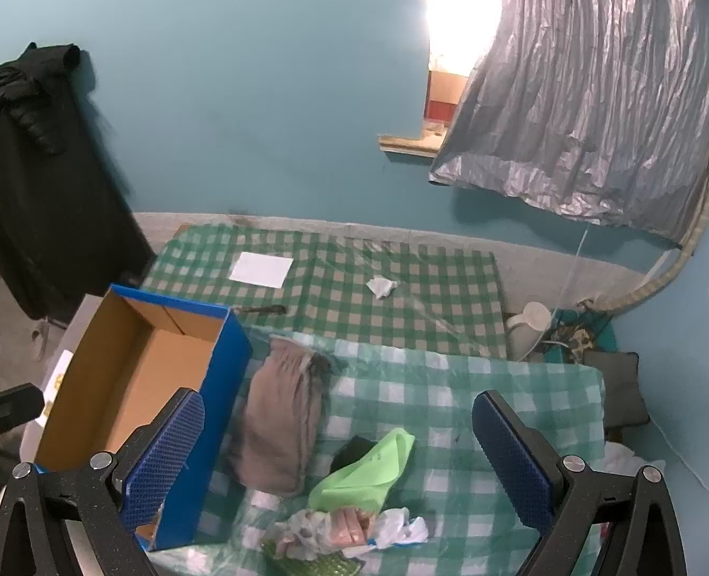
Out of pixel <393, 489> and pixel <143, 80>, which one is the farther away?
Pixel <143, 80>
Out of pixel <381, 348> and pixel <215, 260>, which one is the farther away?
Pixel <215, 260>
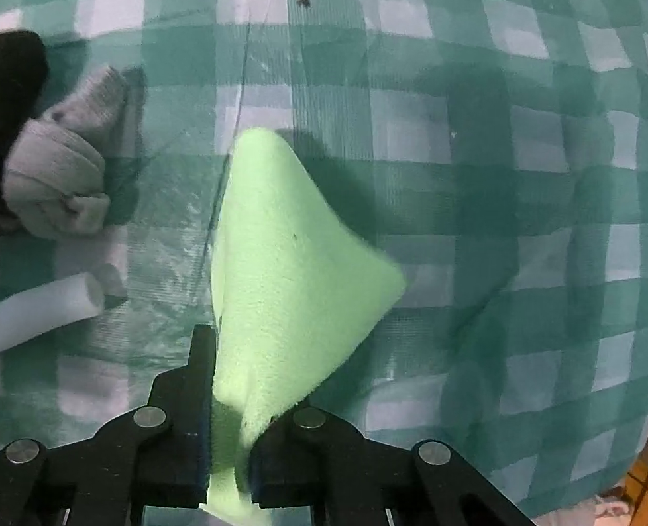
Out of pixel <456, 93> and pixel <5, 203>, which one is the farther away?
Pixel <456, 93>
